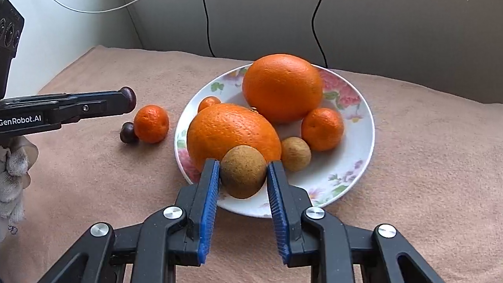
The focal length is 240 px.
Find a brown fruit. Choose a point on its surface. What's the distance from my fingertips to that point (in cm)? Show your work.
Where the fingertips would meet: at (242, 172), depth ≈ 12.9 cm
Brown fruit: at (243, 177), depth ≈ 11.6 cm
Forward = object depth − fingertip depth = 11.6 − 12.9 = -1.3 cm
Right of the fingertips ≈ 0.0 cm
Down from the fingertips ≈ -0.1 cm
Total distance = √(forward² + right² + down²) = √((-1.3)² + 0.0² + (-0.1)²) = 1.3 cm
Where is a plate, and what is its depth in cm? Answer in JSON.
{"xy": [356, 109], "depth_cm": 20.7}
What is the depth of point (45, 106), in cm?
12.0
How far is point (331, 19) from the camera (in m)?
0.38
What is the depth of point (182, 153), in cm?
20.2
